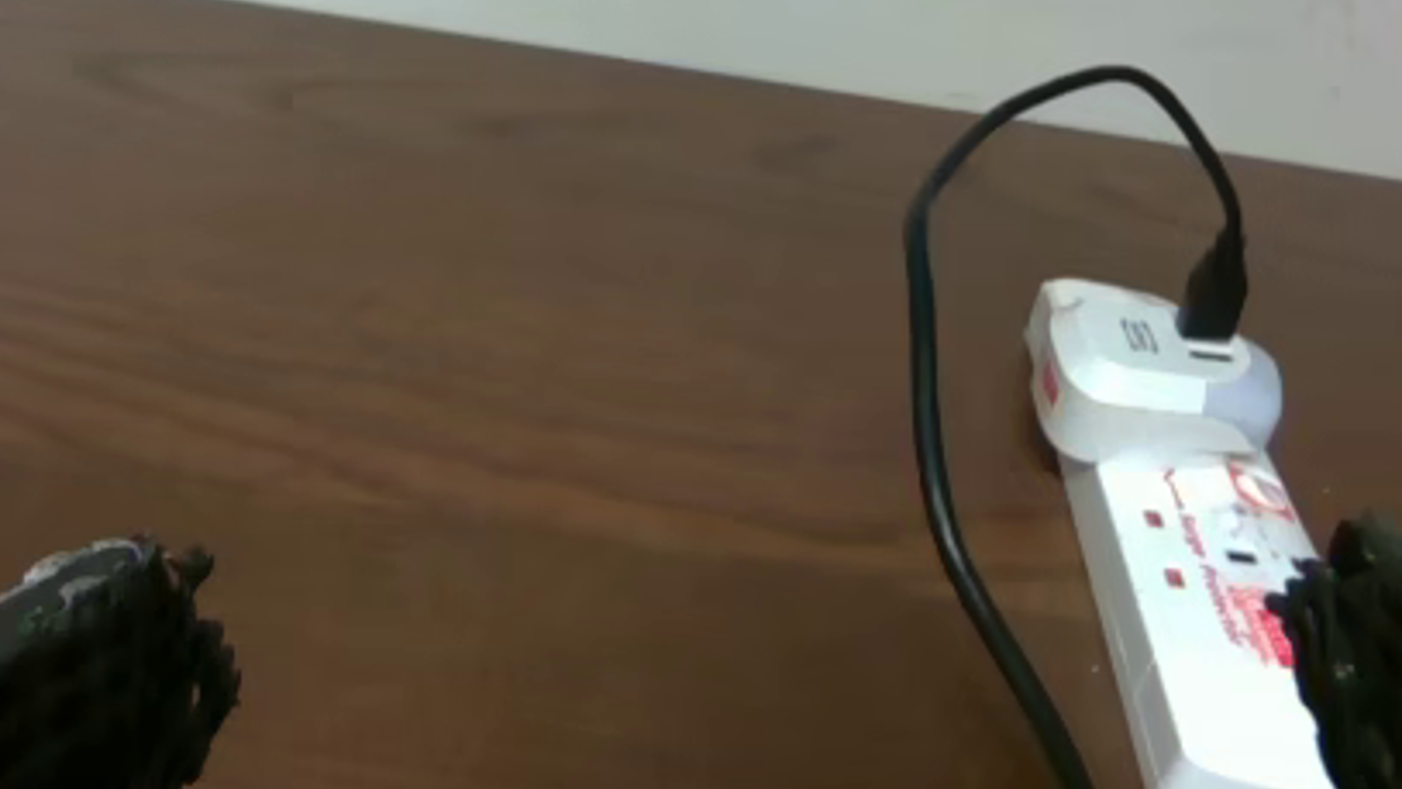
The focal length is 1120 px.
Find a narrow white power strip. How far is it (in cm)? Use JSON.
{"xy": [1159, 408], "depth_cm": 34.2}
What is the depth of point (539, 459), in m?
0.35
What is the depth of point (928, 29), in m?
0.61
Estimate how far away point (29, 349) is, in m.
0.36
